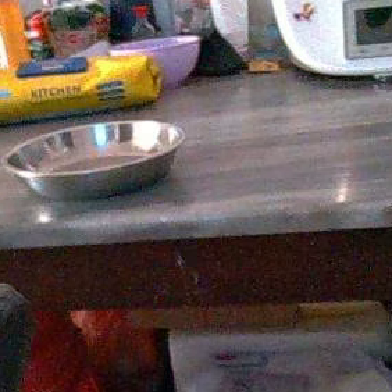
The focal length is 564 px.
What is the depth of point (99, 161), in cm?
50.8
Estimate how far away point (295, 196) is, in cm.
39.6
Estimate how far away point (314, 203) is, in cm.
37.9
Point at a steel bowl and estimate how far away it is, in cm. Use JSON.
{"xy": [93, 156], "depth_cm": 52.0}
